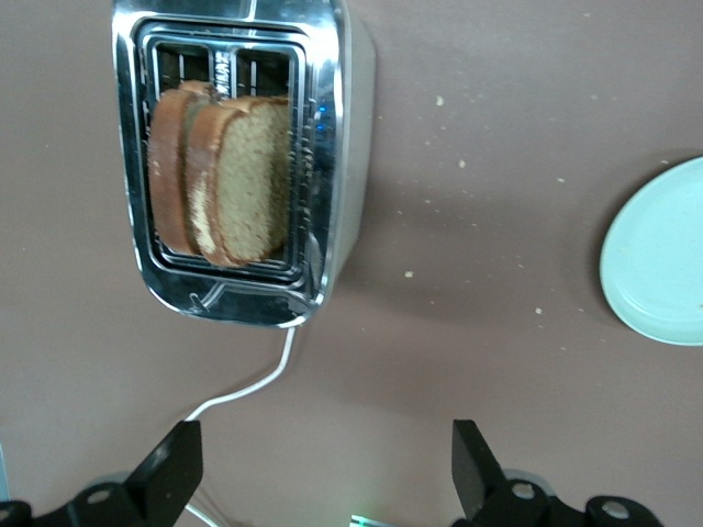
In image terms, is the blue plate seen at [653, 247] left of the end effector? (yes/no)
No
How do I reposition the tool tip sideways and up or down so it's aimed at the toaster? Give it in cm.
left: 1.9, up: 18.4
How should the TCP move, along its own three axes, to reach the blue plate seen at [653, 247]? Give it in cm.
right: 31.5, up: 6.0, forward: 27.4
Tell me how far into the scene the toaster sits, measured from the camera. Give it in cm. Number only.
25.1
